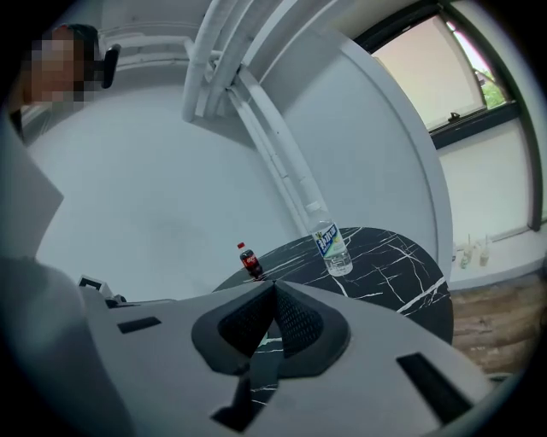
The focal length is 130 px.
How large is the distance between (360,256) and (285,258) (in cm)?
33.1

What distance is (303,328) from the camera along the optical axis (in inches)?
2.57

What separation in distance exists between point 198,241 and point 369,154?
3.582 ft

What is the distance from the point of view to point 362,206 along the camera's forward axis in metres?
0.642

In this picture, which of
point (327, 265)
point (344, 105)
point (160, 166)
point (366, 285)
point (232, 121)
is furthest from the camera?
point (232, 121)

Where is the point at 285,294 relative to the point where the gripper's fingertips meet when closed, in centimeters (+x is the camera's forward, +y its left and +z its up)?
(-2.2, -1.5, -0.3)

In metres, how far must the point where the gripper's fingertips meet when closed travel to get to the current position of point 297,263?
0.399

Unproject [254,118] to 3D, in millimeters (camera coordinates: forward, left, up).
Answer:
(740, 141, 674)

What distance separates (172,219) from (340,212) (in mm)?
1012

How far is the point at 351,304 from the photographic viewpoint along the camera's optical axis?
6.0cm

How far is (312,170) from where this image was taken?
756 mm

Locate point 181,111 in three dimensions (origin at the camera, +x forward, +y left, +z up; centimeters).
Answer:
(75.1, 78.2, 89.1)

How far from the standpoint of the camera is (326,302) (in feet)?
0.218

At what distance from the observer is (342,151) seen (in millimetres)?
624

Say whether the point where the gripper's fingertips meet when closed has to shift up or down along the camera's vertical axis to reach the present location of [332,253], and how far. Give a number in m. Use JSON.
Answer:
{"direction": "down", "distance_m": 0.030}

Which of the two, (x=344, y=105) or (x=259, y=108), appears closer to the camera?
(x=344, y=105)

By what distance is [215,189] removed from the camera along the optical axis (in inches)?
34.27

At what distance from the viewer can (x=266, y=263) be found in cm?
62.2

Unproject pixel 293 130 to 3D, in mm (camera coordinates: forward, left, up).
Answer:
(769, -124, 592)

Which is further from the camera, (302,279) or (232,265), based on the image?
(232,265)

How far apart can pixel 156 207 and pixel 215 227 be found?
0.396 meters

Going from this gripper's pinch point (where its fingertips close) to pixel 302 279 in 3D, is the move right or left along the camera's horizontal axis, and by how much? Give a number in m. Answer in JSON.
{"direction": "right", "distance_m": 0.088}

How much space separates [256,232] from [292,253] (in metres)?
0.447

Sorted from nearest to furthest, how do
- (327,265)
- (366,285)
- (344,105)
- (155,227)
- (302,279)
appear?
(366,285)
(327,265)
(302,279)
(344,105)
(155,227)

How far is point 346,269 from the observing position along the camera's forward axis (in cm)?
28.5

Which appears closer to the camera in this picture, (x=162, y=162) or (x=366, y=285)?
(x=366, y=285)

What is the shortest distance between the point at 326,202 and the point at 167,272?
1.022 metres
